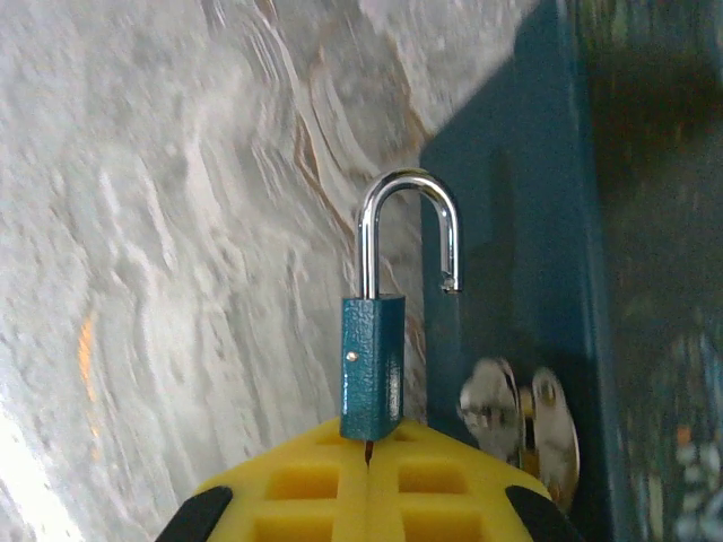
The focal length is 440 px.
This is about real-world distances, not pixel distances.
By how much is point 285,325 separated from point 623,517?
0.298 ft

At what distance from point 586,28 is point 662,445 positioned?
6.8 cm

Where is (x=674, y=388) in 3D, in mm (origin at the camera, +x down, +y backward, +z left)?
(18, -68, -48)

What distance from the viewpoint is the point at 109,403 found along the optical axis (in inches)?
4.51

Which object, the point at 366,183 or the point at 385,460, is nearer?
the point at 385,460

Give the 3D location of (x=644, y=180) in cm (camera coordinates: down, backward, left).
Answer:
(-1.5, -7.2, -4.6)

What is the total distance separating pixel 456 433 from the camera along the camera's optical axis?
0.364ft

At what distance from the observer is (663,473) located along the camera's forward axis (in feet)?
0.215

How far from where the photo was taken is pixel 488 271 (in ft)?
0.320

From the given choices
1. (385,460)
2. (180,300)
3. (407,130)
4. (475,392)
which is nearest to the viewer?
(385,460)

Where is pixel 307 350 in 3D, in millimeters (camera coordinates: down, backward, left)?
(23, -129, 16)

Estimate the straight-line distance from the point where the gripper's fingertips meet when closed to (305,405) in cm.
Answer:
3.8

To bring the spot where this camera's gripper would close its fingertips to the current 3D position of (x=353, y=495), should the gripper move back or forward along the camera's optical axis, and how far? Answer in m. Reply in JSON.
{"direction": "back", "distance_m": 0.031}

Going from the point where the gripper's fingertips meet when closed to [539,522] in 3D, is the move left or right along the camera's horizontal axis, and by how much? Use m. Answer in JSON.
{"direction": "right", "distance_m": 0.021}

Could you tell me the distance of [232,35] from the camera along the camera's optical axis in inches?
5.33

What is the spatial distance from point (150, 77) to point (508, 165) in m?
0.105

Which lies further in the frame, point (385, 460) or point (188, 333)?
point (188, 333)

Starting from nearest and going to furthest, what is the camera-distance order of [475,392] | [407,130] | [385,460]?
[385,460]
[475,392]
[407,130]

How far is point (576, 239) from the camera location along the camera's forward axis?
0.070 metres

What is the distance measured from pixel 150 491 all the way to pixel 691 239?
5.26 inches

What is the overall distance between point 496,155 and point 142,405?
109 millimetres

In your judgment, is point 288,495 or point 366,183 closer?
point 288,495

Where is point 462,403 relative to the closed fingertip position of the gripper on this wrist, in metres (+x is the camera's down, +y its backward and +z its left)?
(-0.003, -0.014, -0.023)

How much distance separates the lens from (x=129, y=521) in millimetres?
112

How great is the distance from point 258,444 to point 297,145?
89mm

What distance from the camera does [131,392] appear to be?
0.116 m

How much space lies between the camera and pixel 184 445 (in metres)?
0.118
